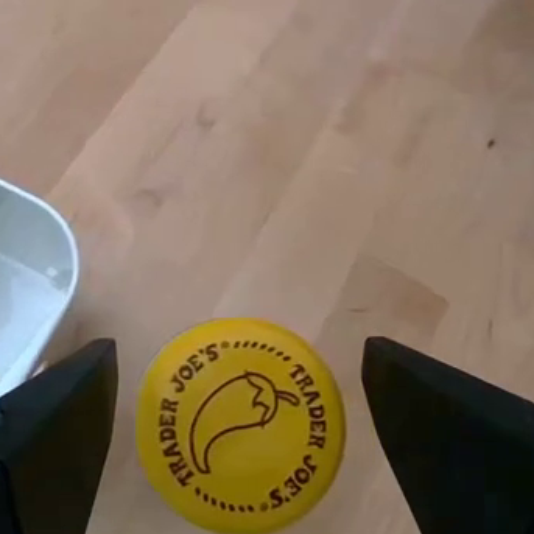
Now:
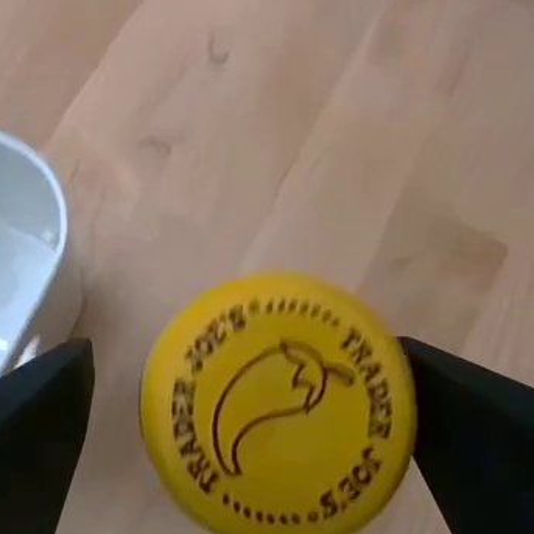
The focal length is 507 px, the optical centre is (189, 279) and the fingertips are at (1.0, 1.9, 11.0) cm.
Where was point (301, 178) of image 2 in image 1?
[274, 231]
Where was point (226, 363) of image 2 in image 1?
[202, 387]
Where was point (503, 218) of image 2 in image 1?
[446, 276]
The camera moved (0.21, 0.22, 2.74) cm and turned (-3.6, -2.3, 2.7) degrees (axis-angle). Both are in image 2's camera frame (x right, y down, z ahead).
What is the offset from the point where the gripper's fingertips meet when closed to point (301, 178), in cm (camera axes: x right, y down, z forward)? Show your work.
Match in image 1: (274, 231)
Lens distortion: small
Corrected for the turn = (274, 231) rotated by (3.6, 2.3, -2.7) degrees = (293, 194)
Parallax in y = 194 - 178 = 16 px
Pixels from centre = 194 - 279 = -85 px
Depth = (focal length * move down - pixels from centre * move ahead) / parallax = (507 * 0.22 - (-85) * 2.74) / 16 = (111.54 - (-232.9)) / 16 = 344.44 / 16 = 21.5 cm
Right of the camera = (x - centre x) * depth / focal length = (301 - 189) * 21.5 / 507 = 4.7 cm
Down from the camera = (y - centre y) * depth / focal length = (178 - 279) * 21.5 / 507 = -4.3 cm
From the fingertips = (right, down, depth) - fingertips = (4.7, -4.3, 21.5) - (1.0, 1.9, 11.0) = (3.7, -6.2, 10.5) cm
If I closed now, would that point be between the fingertips? no
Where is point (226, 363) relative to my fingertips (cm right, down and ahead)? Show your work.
Match in image 1: (202, 387)
Lens distortion: small
Corrected for the turn = (202, 387) rotated by (3.6, 2.3, -2.7) degrees = (226, 353)
Parallax in y = 353 - 363 = -10 px
Pixels from centre = 353 - 279 = 74 px
Depth = (focal length * move down - pixels from centre * move ahead) / parallax = (507 * 0.22 - 74 * 2.74) / (-10) = (111.54 - 202.76) / (-10) = -91.22 / (-10) = 9.1 cm
Right of the camera = (x - centre x) * depth / focal length = (226 - 189) * 9.1 / 507 = 0.7 cm
Down from the camera = (y - centre y) * depth / focal length = (363 - 279) * 9.1 / 507 = 1.5 cm
From the fingertips = (right, down, depth) - fingertips = (0.7, 1.5, 9.1) - (1.0, 1.9, 11.0) = (-0.3, -0.4, -1.9) cm
If I closed now, would that point be between the fingertips? yes
